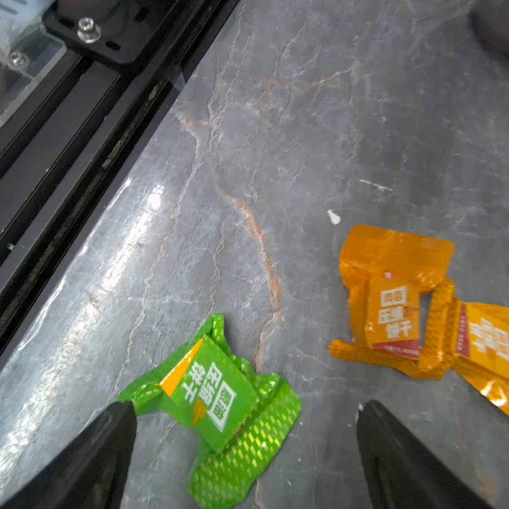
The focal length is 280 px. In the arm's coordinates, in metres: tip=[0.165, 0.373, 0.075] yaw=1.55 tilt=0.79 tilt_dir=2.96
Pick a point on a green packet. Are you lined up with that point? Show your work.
Green packet: at (241, 407)
Spot straight below the gripper: (231, 395)
Error right in the picture ≈ 0.005 m
Error up in the picture ≈ -0.006 m
Picture right, in the arm's axes = (cos(yaw), sin(yaw)) = (cos(1.55), sin(1.55)) = (0.021, 1.000)
Picture up, in the arm's axes = (-sin(yaw), cos(yaw)) = (-1.000, 0.021)
Move = error right × picture right + error up × picture up = 0.005 × (0.021, 1.000) + (-0.006) × (-1.000, 0.021) = (0.006, 0.005) m
Target = tip + move = (0.165, 0.373) + (0.006, 0.005) = (0.171, 0.378) m
Length of the move = √(0.006² + 0.005²) = 0.008 m
Lined up (within 0.02 m)? 0.008 < 0.02, so yes
